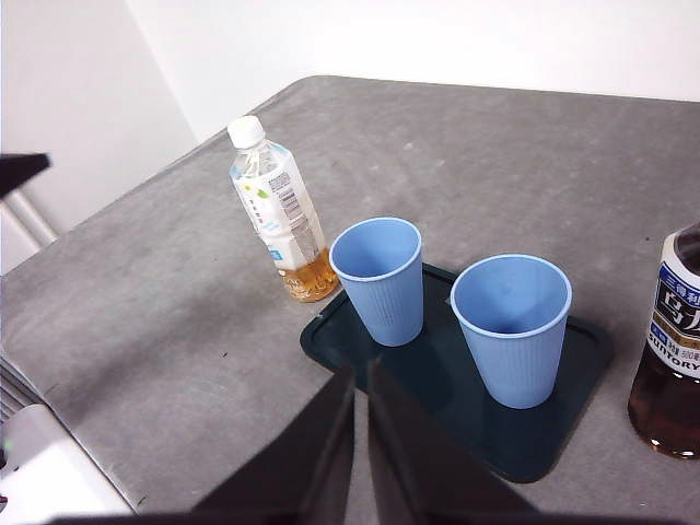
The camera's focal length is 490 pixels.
Prompt: To make the centring error on the tray @ x=558, y=436 worse, should the camera be rotated left or right?
Response: left

Prompt: To reach the tray @ x=558, y=436 from the image centre, should the gripper move towards or away from the image's right edge?
Response: towards

